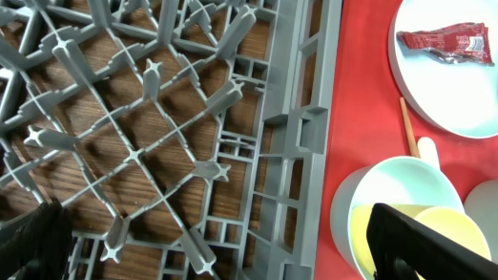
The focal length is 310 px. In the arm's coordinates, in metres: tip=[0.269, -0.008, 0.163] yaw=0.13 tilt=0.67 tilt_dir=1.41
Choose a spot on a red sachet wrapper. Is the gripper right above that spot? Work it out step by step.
Red sachet wrapper: pixel (458, 42)
Spot straight below the gripper: (174, 187)
Gap right in the picture: about 0.306 m
Gap up in the picture: about 0.153 m
Picture right, in the arm's axes = (cos(yaw), sin(yaw)) = (cos(0.13), sin(0.13)) = (0.992, 0.130)
Picture up, in the arm's axes = (-sin(yaw), cos(yaw)) = (-0.130, 0.992)
Move = gap right * picture right + gap up * picture up = 0.306 * (0.992, 0.130) + 0.153 * (-0.130, 0.992) = (0.284, 0.192) m
Goal = tip + move = (0.269, -0.008) + (0.284, 0.192) = (0.553, 0.184) m
Distance to move = sqrt(0.284^2 + 0.192^2) = 0.343 m
Lined up (within 0.02 m)? 0.343 >= 0.02, so no
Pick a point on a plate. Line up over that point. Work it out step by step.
Plate: pixel (466, 96)
Spot straight below the gripper: (174, 187)
Gap right in the picture: about 0.326 m
Gap up in the picture: about 0.097 m
Picture right, in the arm's axes = (cos(yaw), sin(yaw)) = (cos(0.13), sin(0.13)) = (0.992, 0.130)
Picture up, in the arm's axes = (-sin(yaw), cos(yaw)) = (-0.130, 0.992)
Move = gap right * picture right + gap up * picture up = 0.326 * (0.992, 0.130) + 0.097 * (-0.130, 0.992) = (0.311, 0.139) m
Goal = tip + move = (0.269, -0.008) + (0.311, 0.139) = (0.580, 0.131) m
Distance to move = sqrt(0.311^2 + 0.139^2) = 0.341 m
Lined up already (within 0.02 m)? 0.341 >= 0.02, so no
